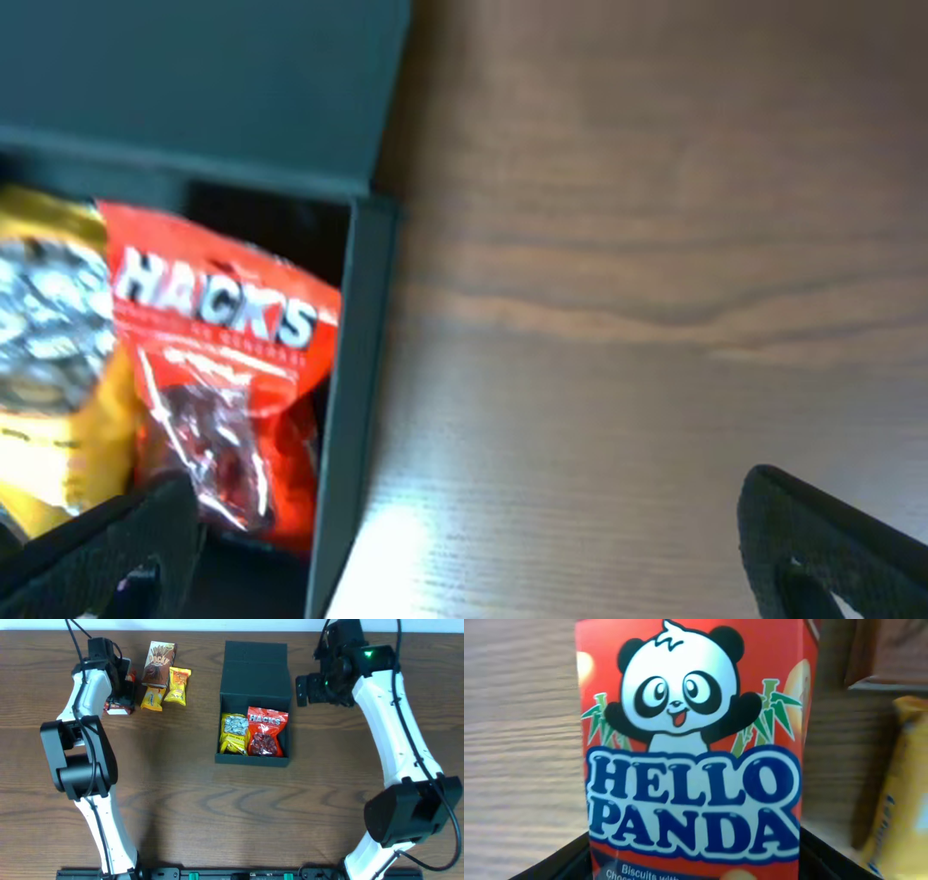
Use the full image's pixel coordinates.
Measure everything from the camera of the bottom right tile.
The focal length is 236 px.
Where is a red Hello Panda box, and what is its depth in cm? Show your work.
Position in the image: (692, 743)
Endpoints: (583, 749), (802, 749)
Span in the image = 802 - 583 = 219 px
True span ≈ 6.2 cm
Depth = focal length * true span / span in the image = 236 * 6.2 / 219 = 6.7 cm
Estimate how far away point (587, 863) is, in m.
0.070
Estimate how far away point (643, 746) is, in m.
0.064
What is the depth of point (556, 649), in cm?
12.0
